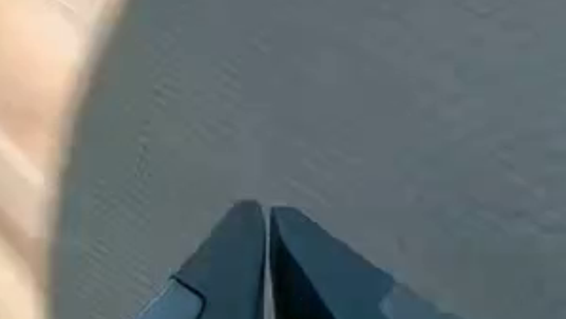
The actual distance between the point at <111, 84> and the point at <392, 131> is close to 10 centimeters.
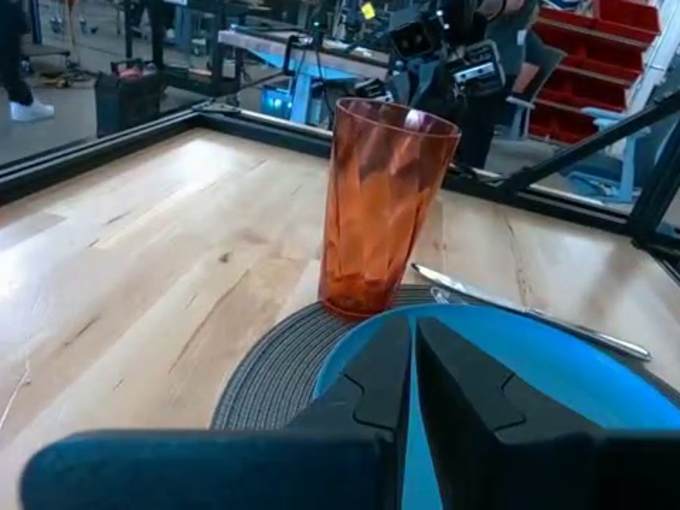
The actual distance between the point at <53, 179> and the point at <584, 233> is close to 69 centimeters.
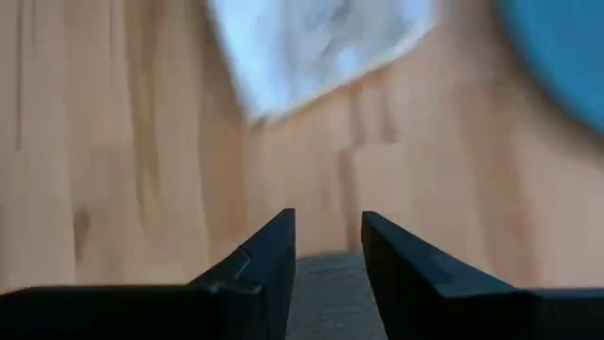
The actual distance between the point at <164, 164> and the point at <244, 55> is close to 9 centimeters.
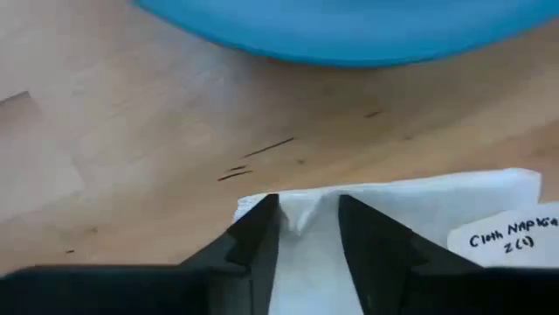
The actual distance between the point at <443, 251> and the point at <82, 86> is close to 14 centimeters.
